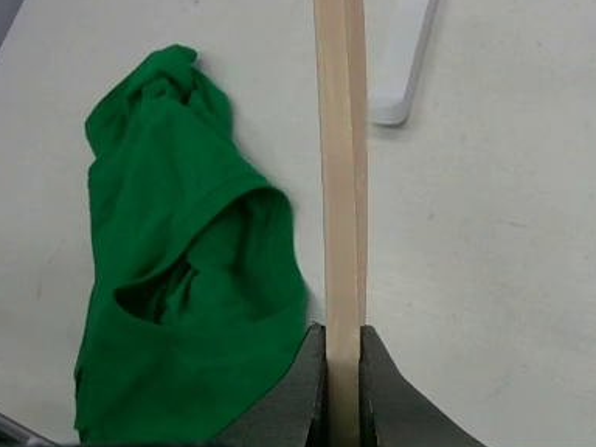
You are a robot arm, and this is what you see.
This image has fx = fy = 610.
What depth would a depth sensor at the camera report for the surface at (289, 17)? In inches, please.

The image puts the surface at (289, 17) at a depth of 23.6 inches.

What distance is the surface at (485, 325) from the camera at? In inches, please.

The estimated depth of the surface at (485, 325) from the camera is 16.0 inches.

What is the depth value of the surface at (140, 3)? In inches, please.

The distance between the camera and the surface at (140, 3) comes out to 28.4 inches.

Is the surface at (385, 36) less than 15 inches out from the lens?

no

